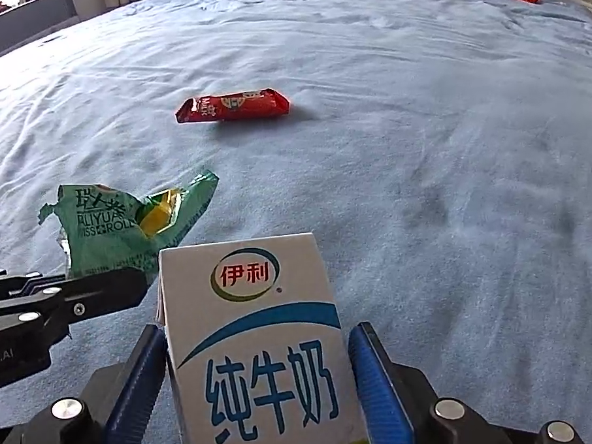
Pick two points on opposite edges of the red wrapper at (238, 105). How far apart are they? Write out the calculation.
Real span ≈ 11.2 cm
Edges: (178, 109), (289, 102)
Apparent span = √((289 − 178)² + (109 − 102)²) = 111 px
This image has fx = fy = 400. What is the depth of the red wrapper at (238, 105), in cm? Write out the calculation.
Depth = focal length × real span ÷ apparent span = 400 × 11.2 ÷ 111 = 40.4 cm
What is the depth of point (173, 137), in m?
0.390
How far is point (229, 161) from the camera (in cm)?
33.3
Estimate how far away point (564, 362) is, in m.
0.154
